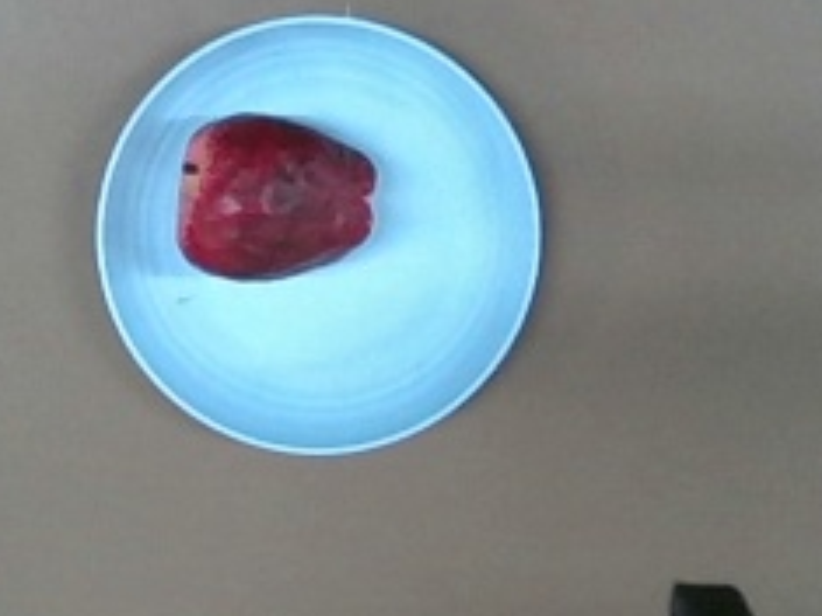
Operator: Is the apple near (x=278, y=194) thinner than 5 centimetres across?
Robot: No
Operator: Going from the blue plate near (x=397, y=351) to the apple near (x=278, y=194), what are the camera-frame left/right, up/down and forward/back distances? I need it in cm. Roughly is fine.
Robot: 5 centimetres left; 7 centimetres up; 6 centimetres back
